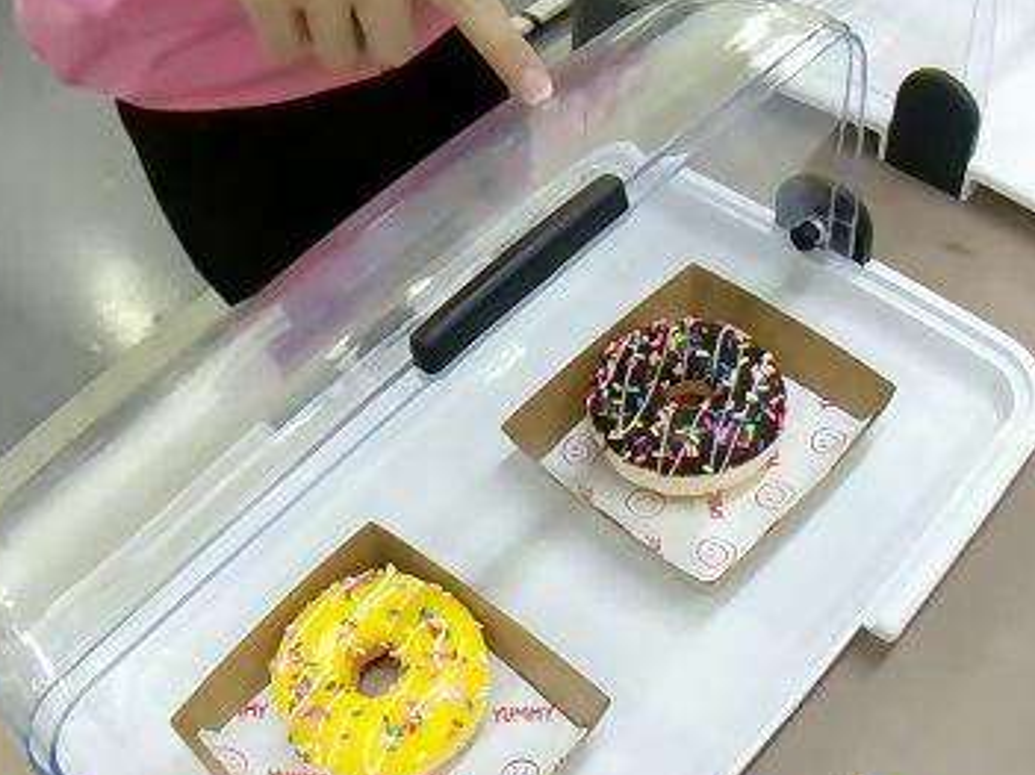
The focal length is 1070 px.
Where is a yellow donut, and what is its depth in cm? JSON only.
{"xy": [393, 738], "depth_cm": 42.2}
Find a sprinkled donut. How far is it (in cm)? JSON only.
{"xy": [682, 393], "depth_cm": 48.8}
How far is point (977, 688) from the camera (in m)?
0.438
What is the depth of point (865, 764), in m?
0.428
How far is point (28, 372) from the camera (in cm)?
185.5
